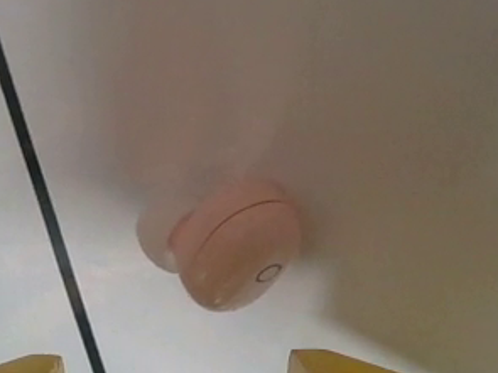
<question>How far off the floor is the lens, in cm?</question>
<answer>Approximately 8.4 cm</answer>
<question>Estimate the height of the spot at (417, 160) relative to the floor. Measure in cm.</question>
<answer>Approximately 0.0 cm</answer>
